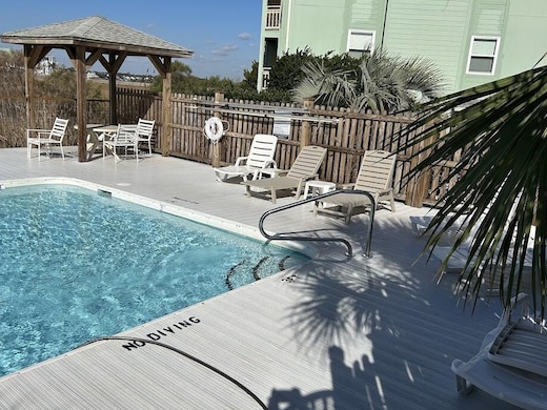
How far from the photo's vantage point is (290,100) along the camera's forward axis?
16.7 metres

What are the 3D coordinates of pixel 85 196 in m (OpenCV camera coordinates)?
(-3.39, -0.16, 9.06)

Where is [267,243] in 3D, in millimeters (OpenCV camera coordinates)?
(-79, 510, 6731)

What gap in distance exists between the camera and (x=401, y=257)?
6149 millimetres

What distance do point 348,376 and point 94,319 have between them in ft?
8.38

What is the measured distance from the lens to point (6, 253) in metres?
6.08

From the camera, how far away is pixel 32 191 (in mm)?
9044

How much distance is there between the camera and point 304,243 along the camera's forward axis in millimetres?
6455

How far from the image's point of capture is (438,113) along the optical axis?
2.19 metres

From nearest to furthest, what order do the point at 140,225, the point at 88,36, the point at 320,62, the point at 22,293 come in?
1. the point at 22,293
2. the point at 140,225
3. the point at 88,36
4. the point at 320,62

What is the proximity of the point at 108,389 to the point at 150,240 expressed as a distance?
161 inches

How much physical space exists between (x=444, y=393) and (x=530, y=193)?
1.97 meters

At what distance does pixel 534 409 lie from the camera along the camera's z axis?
8.50 feet

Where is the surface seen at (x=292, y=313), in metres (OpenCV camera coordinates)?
(0.17, 0.94, 4.37)

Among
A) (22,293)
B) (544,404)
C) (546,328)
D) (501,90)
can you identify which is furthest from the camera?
(22,293)

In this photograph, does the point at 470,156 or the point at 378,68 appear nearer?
the point at 470,156

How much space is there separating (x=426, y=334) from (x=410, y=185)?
5307 mm

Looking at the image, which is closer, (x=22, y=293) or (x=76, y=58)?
(x=22, y=293)

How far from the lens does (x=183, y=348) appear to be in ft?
11.7

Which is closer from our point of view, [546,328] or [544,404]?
[544,404]

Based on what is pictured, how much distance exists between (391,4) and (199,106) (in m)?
9.84

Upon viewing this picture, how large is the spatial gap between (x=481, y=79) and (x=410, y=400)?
1693 centimetres

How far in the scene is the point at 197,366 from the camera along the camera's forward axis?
3.32m
